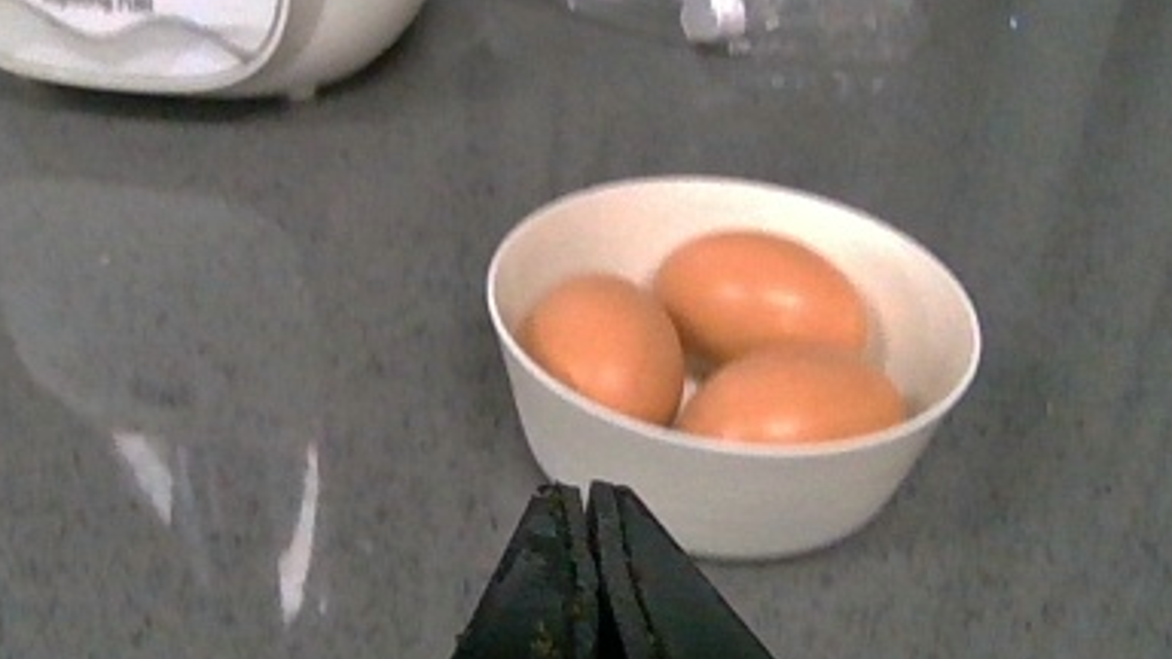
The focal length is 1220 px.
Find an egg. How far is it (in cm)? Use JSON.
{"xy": [596, 331], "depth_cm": 29.4}
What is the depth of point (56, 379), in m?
0.343
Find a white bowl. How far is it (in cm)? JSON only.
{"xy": [727, 498], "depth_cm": 26.2}
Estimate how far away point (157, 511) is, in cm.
29.8
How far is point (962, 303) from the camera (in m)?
0.296
